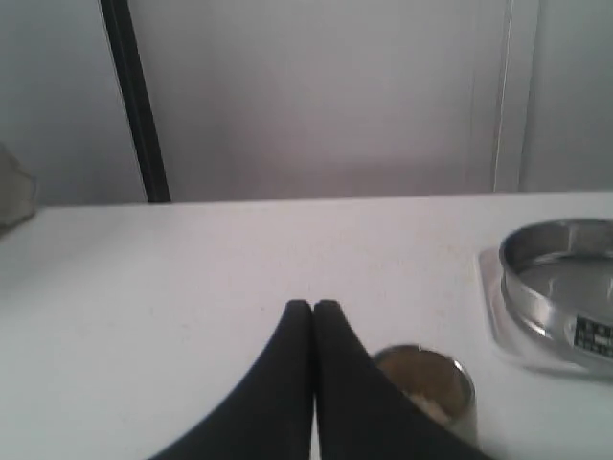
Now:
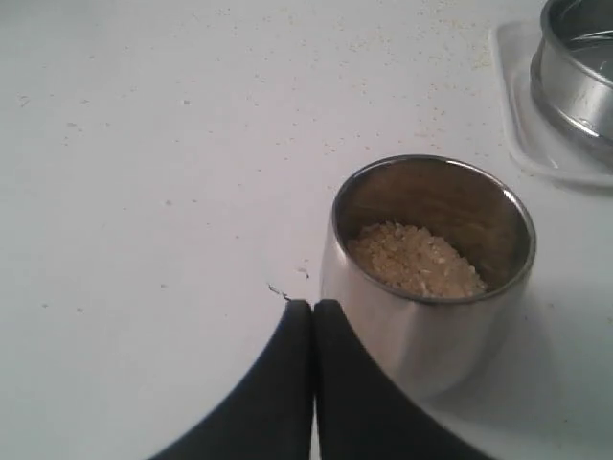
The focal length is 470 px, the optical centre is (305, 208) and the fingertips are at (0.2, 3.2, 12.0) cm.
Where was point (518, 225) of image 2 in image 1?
[466, 383]
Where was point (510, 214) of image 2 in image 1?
[460, 377]
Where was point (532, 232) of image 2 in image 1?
[472, 387]
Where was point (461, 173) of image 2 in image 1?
[431, 356]
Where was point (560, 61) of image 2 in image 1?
[513, 281]
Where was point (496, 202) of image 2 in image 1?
[455, 370]
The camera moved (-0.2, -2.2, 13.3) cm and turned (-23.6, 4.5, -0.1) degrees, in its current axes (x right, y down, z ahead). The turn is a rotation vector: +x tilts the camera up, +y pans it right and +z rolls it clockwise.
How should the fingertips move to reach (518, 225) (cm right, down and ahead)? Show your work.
In image 1: (466, 383)
Lens distortion: small
Without the rotation = (466, 383) rotated by (23.6, -4.5, 0.1) degrees = (417, 181)
Disparity in x = 417 - 518 = -101 px
Pixels from centre = 417 - 305 = 112 px
Depth = (focal length · move right - pixels from centre · move ahead) / disparity = (470 · (-0.2) - 112 · 13.3) / (-101) = (-94 - 1489.6) / (-101) = -1583.6 / (-101) = 15.7 cm
Right of the camera = (x - centre x) · depth / focal length = (518 - 305) · 15.7 / 470 = 7.1 cm
Down from the camera = (y - centre y) · depth / focal length = (225 - 208) · 15.7 / 470 = 0.6 cm
From the fingertips = (right, down, depth) - fingertips = (7.1, 0.6, 15.7) - (0.2, 3.2, 12.0) = (6.9, -2.6, 3.7) cm
Is that point where the fingertips would close? no
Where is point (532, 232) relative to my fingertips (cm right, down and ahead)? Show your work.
In image 1: (472, 387)
Lens distortion: small
Without the rotation = (472, 387) rotated by (23.6, -4.5, 0.1) degrees = (422, 184)
Disparity in x = 422 - 532 = -110 px
Pixels from centre = 422 - 305 = 117 px
Depth = (focal length · move right - pixels from centre · move ahead) / disparity = (470 · (-0.2) - 117 · 13.3) / (-110) = (-94 - 1556.1) / (-110) = -1650.1 / (-110) = 15.0 cm
Right of the camera ≈ 7.1 cm
Down from the camera ≈ 0.7 cm
From the fingertips = (right, down, depth) - fingertips = (7.1, 0.7, 15.0) - (0.2, 3.2, 12.0) = (6.9, -2.5, 3.0) cm
Is that point where the fingertips would close? no
